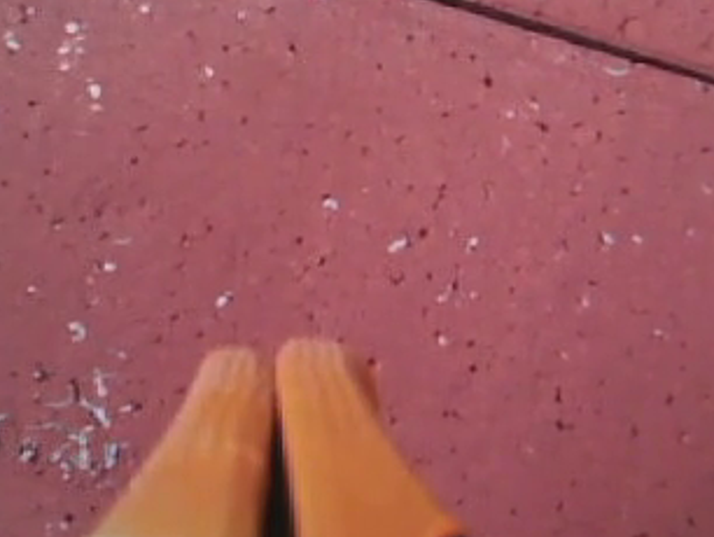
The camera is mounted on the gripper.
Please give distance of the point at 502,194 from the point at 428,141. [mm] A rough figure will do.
16
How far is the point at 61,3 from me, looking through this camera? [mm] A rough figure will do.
205
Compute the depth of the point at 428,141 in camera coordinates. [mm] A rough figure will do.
200
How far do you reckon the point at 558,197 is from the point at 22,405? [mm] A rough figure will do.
100
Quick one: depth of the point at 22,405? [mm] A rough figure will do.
204
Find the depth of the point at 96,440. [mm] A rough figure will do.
203
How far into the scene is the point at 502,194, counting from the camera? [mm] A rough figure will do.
199
